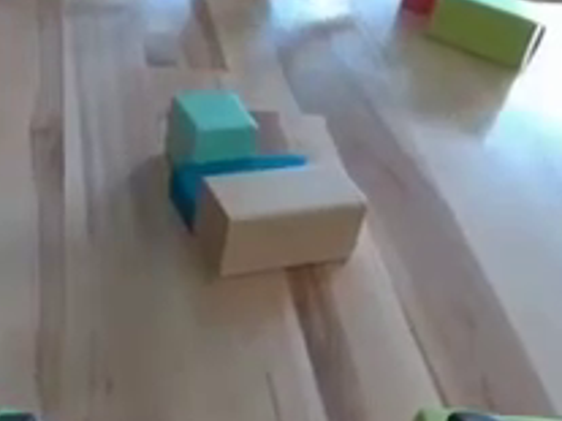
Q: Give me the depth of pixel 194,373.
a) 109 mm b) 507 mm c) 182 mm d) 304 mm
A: d
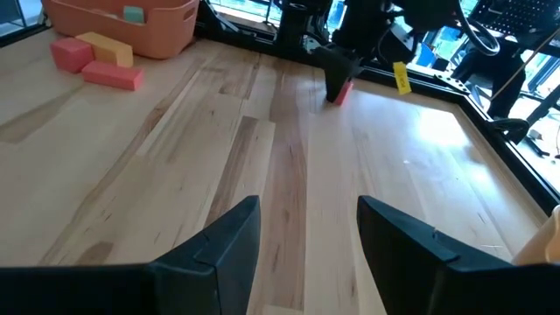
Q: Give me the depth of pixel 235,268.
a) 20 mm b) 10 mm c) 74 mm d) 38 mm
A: c
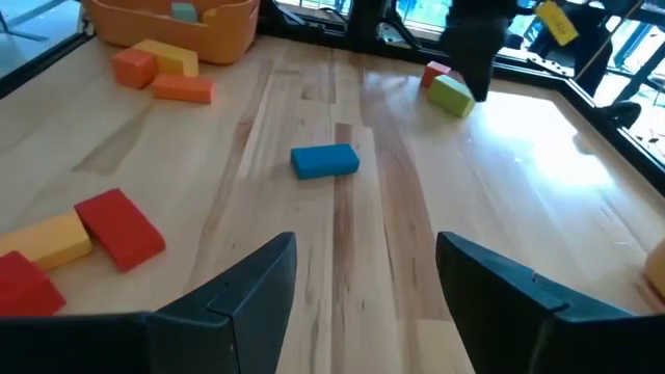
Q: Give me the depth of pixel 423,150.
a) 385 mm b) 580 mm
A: a
